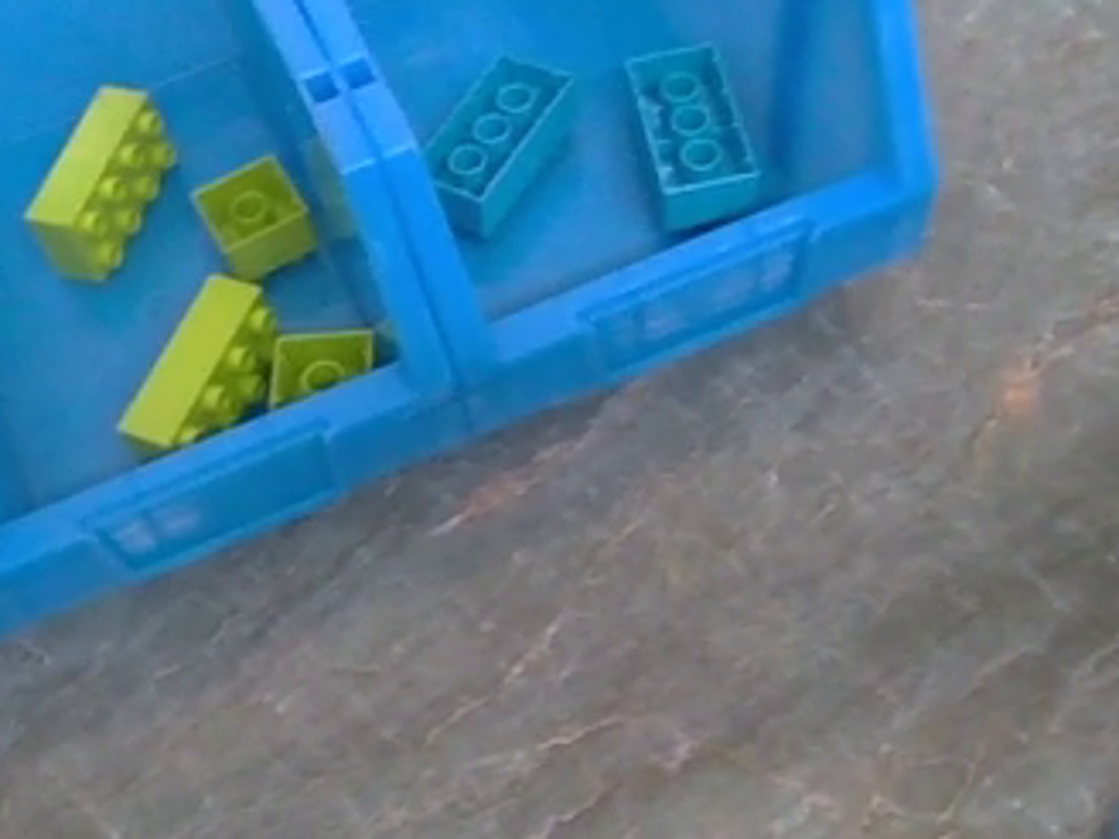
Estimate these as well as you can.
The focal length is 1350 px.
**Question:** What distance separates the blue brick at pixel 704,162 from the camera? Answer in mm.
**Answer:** 452 mm.

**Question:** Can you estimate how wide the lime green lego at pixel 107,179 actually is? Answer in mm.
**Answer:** 34 mm.

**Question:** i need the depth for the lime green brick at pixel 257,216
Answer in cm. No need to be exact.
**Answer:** 46 cm.

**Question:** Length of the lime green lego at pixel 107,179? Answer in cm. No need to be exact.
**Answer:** 7 cm.

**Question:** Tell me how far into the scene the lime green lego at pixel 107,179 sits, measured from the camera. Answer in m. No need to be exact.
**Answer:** 0.47 m.

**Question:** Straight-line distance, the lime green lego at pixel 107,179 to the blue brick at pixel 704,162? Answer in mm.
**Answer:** 206 mm.

